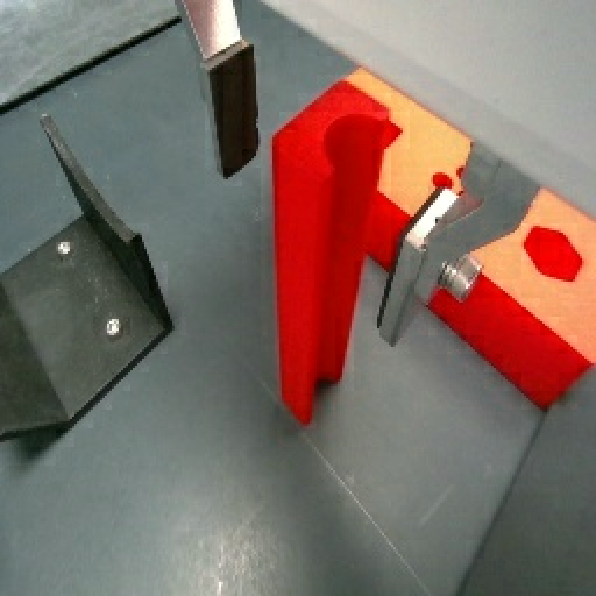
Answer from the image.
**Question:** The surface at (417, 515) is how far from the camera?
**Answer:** 20.8 centimeters

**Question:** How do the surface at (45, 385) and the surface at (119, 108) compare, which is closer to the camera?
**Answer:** the surface at (45, 385)

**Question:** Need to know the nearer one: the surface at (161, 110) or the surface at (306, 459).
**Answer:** the surface at (306, 459)

